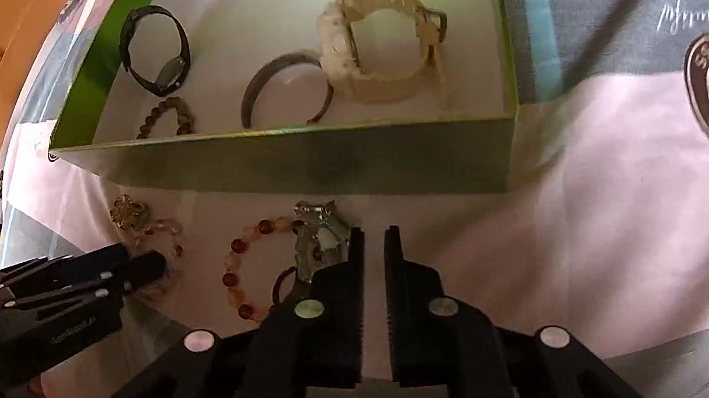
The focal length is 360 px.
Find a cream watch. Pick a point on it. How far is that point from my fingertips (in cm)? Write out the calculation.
Where the fingertips would meet: at (378, 246), depth ≈ 12.9 cm
Cream watch: at (341, 66), depth ≈ 16.2 cm
Forward = object depth − fingertip depth = 16.2 − 12.9 = 3.3 cm
Right of the fingertips ≈ -1.7 cm
Down from the fingertips ≈ -7.4 cm
Distance = √(forward² + right² + down²) = √(3.3² + (-1.7)² + (-7.4)²) = 8.3 cm
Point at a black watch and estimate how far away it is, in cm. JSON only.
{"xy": [172, 76], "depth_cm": 24.8}
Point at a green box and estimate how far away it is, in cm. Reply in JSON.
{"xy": [457, 152], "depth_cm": 11.2}
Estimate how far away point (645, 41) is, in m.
0.146
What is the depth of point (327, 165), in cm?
13.3
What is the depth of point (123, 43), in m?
0.201
